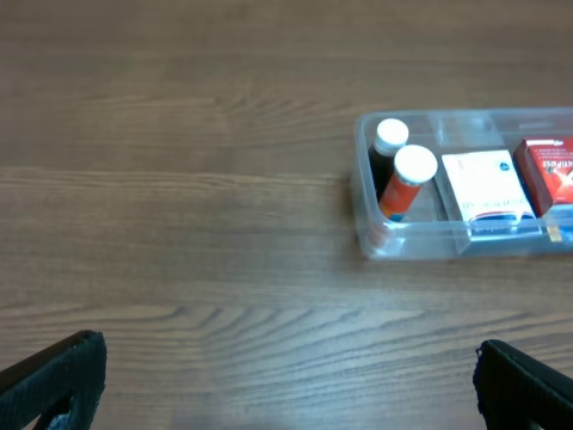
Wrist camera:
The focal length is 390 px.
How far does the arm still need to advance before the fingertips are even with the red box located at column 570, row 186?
About 298 mm
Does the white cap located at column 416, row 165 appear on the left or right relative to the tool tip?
Right
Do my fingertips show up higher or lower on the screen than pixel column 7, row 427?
Higher
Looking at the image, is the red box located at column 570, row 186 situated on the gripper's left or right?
Right
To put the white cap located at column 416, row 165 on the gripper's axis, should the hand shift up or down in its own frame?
Down
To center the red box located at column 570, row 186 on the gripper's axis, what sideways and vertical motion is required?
Right by 288 mm, then down by 74 mm
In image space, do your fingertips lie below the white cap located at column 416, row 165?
Yes
